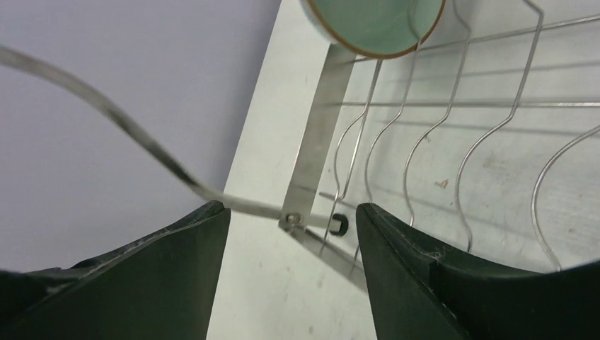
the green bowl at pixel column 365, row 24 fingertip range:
15.6cm
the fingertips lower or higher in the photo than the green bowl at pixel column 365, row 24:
lower
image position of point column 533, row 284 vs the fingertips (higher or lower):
lower
